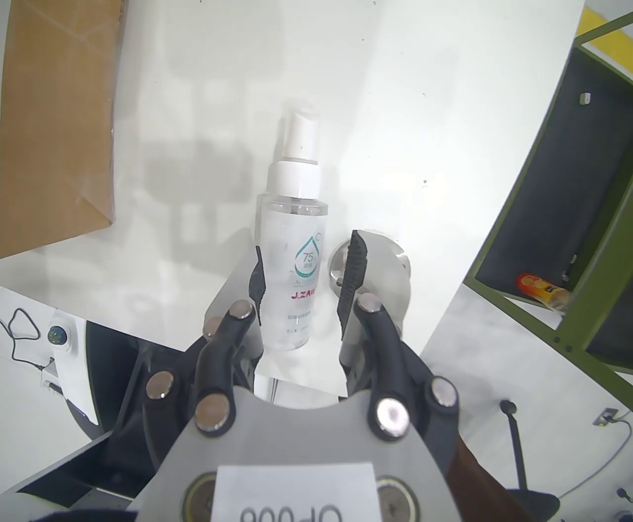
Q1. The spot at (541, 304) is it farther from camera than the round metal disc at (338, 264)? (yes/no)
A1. Yes.

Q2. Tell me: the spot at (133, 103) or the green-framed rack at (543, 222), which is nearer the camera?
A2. The spot at (133, 103).

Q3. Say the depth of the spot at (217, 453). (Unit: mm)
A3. 52mm.

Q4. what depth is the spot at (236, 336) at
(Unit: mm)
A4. 78mm.

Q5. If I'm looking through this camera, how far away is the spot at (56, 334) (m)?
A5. 0.510m.

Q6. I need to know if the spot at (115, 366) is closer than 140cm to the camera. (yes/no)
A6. Yes.

